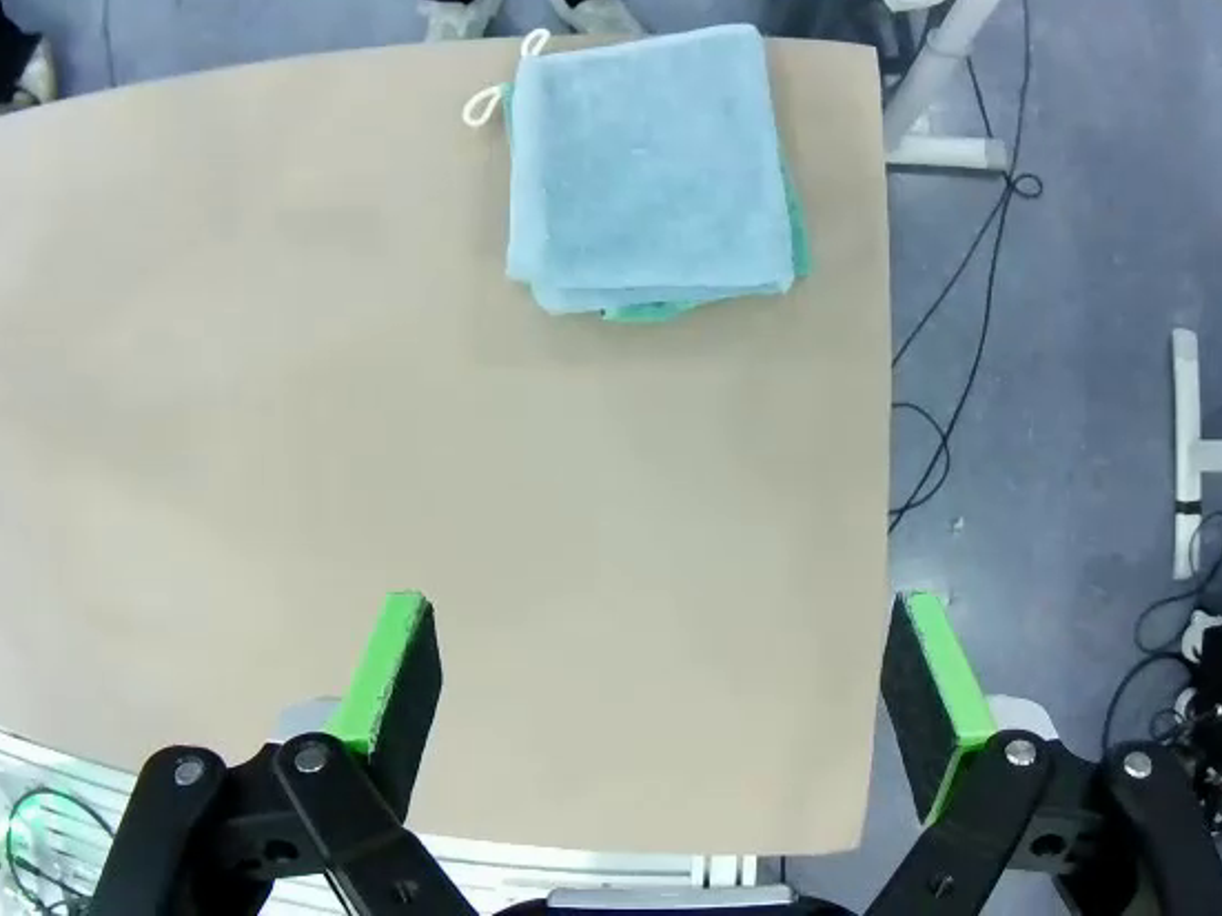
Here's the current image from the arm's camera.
In reality, the pale grey-blue terry towel @ 646,171 is 7 inches wide.
Measured from the camera, the pale grey-blue terry towel @ 646,171 is 21 inches away.
